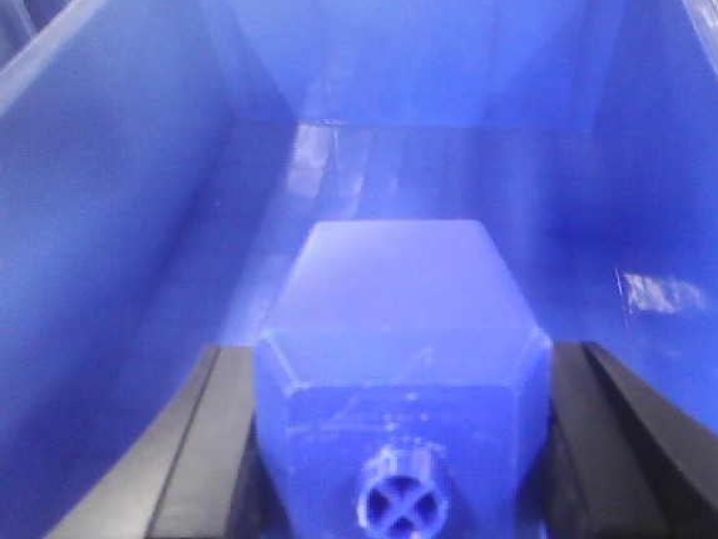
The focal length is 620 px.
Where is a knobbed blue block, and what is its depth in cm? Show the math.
Location: (402, 354)
Edges: (257, 379), (546, 379)
Size in the image = 546 - 257 = 289 px
Physical size ~ 3.9 cm
Distance = focal length * physical size / size in the image = 620 * 3.9 / 289 = 8.4 cm
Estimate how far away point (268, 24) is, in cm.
48.7
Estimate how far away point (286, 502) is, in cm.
8.3
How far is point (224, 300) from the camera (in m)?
0.404
